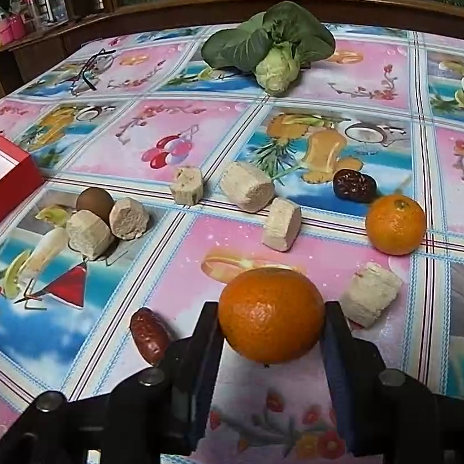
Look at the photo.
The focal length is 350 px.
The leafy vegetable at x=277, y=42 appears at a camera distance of 0.298 m.
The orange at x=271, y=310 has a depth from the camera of 0.097 m.
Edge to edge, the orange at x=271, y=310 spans 0.032 m.
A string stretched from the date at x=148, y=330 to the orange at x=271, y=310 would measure 0.066 m.
